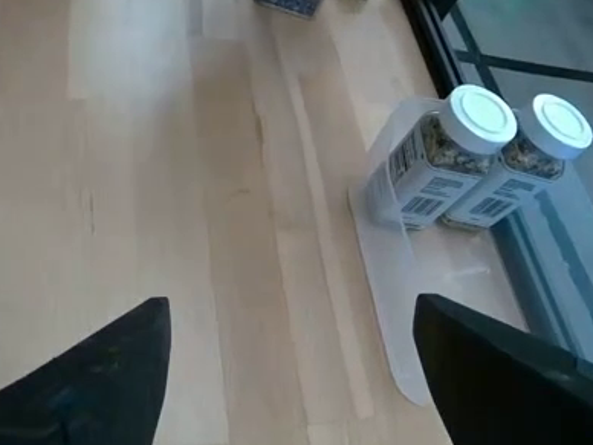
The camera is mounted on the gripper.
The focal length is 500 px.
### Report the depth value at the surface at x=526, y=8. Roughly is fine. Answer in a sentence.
I'd estimate 259 centimeters.

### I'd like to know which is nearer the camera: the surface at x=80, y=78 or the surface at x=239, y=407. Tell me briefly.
Should be the surface at x=239, y=407.

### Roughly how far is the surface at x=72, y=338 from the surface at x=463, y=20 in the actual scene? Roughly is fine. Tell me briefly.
Around 243 centimeters, point to point.

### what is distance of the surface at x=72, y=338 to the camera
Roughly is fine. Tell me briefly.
26 centimeters, roughly.

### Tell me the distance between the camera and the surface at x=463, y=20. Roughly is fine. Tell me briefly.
Approximately 233 centimeters.

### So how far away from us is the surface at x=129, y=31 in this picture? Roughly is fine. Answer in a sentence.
It's 39 centimeters away.

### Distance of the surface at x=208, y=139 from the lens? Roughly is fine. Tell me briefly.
36 centimeters or so.

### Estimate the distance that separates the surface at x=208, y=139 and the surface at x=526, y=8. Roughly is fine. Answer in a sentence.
I get 270 centimeters.

